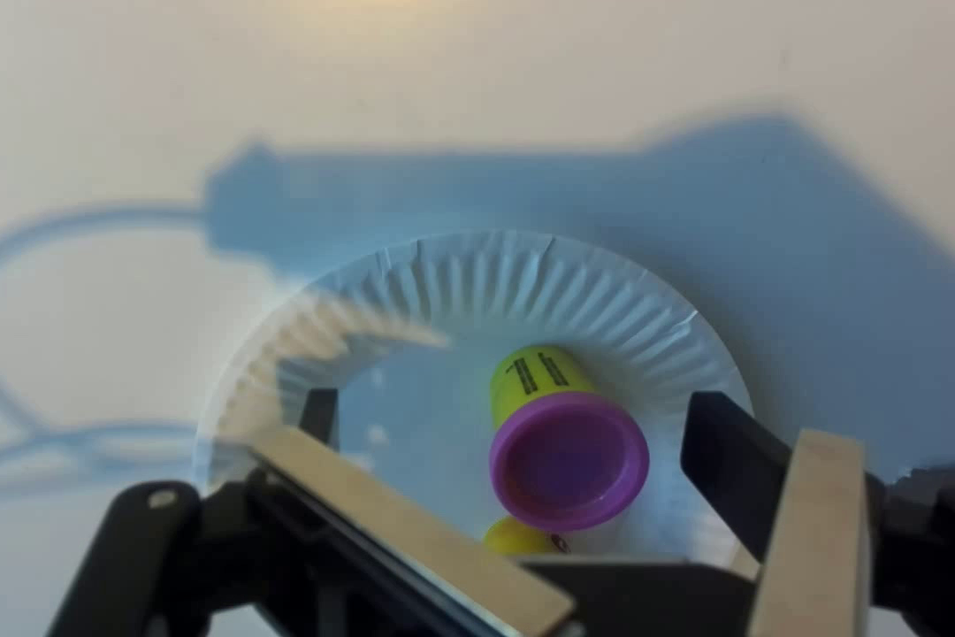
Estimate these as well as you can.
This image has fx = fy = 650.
Prompt: In this image, is the purple lid narrower than 87 mm?
Response: Yes.

Prompt: Depth estimate for the purple lid, please. (Unit: mm) Roughly is fine. Just the number.
Response: 212

Prompt: How far are the purple lid at (569, 461) and the white paper plate at (486, 274) from each other? (Unit: mm) Roughly is fine. Just the number.
Response: 69

Prompt: please estimate depth for the white paper plate
(Unit: mm) Roughly is fine. Just the number.
Response: 228

